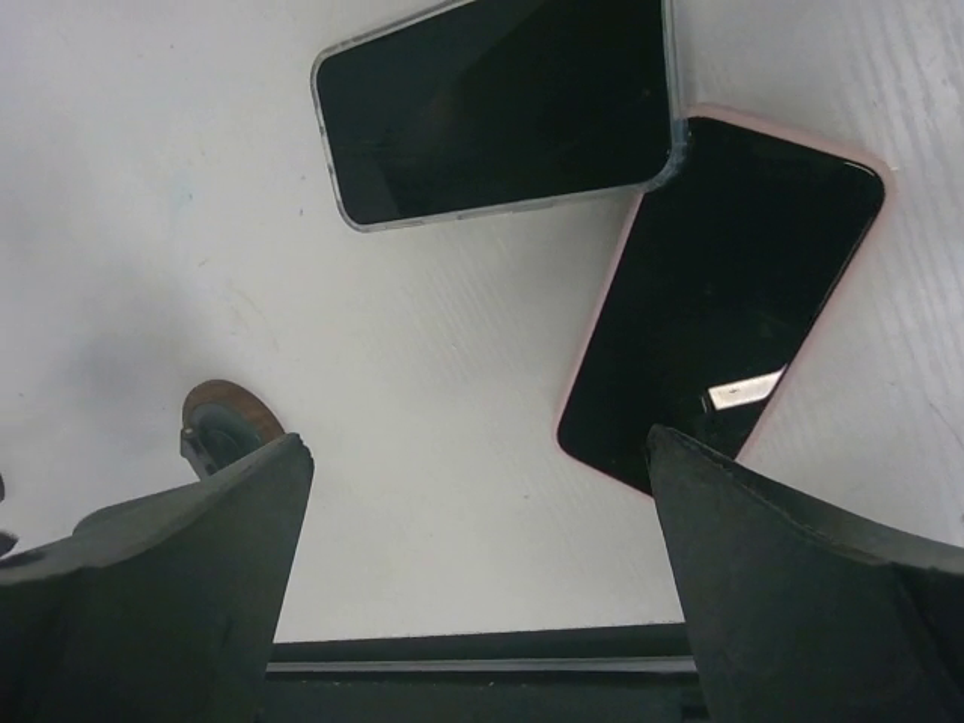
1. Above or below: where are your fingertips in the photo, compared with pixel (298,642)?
above
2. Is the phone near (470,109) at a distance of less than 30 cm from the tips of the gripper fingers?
yes
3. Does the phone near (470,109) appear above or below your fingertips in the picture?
above
